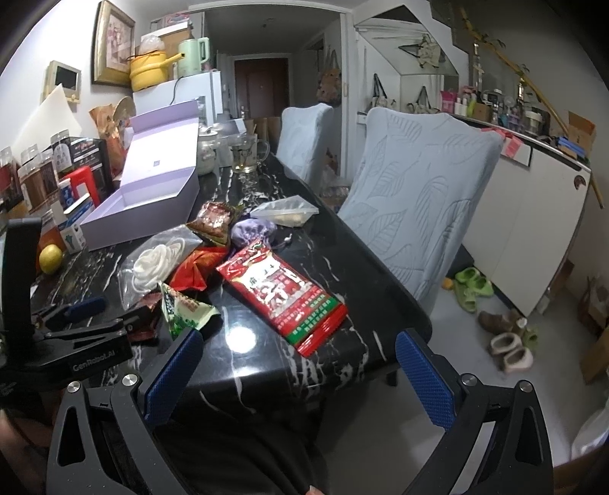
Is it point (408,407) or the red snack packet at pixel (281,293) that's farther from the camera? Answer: point (408,407)
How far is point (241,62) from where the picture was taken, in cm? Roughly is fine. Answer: Somewhere near 276cm.
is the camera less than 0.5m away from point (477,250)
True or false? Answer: false
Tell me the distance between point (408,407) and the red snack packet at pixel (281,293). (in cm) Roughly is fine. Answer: About 87cm apart.
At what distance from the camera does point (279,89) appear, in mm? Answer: About 3216mm.
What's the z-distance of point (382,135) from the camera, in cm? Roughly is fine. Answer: Roughly 57cm.
